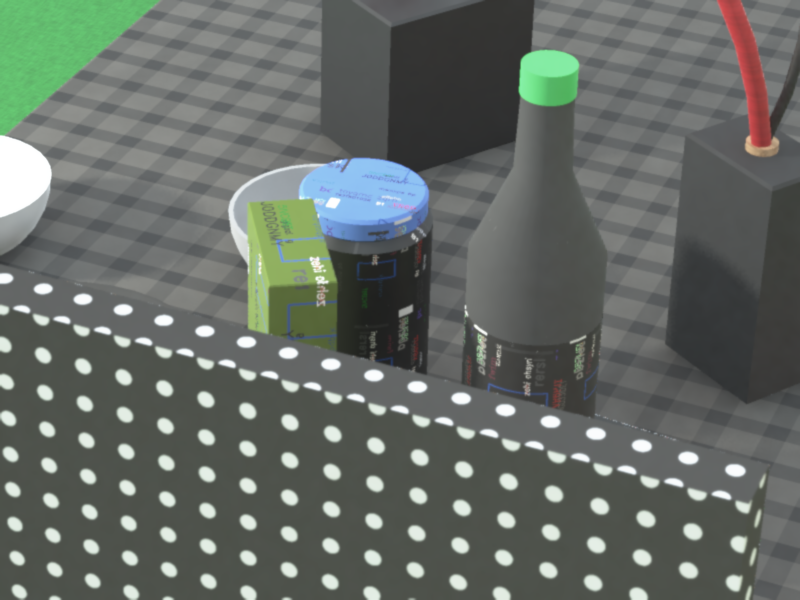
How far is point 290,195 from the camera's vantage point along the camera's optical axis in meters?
1.785

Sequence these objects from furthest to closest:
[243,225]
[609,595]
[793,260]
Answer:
1. [243,225]
2. [793,260]
3. [609,595]

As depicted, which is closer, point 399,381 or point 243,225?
point 399,381

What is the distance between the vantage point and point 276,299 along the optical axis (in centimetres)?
144.2

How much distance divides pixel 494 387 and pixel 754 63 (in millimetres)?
262

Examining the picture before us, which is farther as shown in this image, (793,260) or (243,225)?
(243,225)

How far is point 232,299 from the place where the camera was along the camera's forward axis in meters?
1.737

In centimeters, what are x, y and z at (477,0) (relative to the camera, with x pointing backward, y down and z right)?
(-183.9, -20.8, 5.4)

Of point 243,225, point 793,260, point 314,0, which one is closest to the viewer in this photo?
point 793,260

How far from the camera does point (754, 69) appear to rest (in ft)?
5.098

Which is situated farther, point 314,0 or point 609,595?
point 314,0

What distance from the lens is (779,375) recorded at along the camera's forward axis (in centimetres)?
165.4

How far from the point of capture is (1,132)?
11.032 feet

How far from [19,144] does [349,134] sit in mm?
242

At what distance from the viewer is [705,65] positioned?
2036 mm

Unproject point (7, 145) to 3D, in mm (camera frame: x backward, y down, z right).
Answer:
(-1804, -105, -267)

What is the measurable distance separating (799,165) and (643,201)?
0.914 feet

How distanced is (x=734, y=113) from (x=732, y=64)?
7.9 centimetres

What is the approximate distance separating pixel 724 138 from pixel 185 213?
40.8 centimetres

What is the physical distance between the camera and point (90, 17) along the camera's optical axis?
3.641m

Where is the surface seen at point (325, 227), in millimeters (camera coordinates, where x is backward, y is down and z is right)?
(-1549, -42, -43)

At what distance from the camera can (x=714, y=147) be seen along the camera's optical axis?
1.605 m

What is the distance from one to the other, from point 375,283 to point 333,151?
14.31 inches
